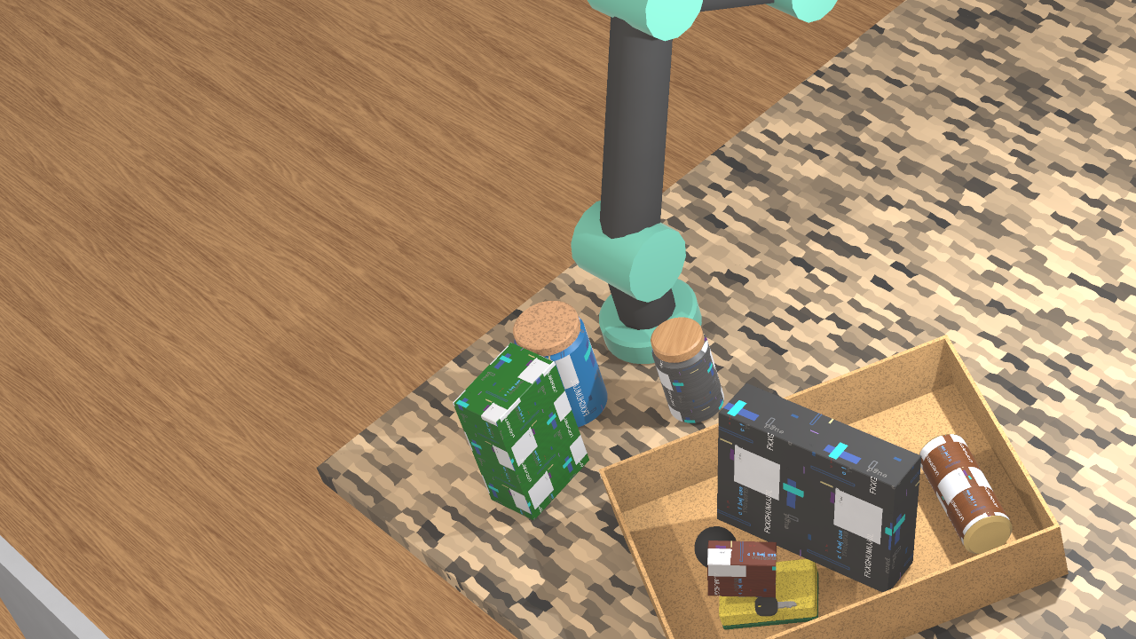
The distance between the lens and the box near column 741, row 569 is 9.0 feet.
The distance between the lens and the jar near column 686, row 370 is 9.7 feet.
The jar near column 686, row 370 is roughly 0.2 feet across.
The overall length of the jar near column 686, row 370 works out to 0.4 feet.
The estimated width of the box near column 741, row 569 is 0.2 feet.
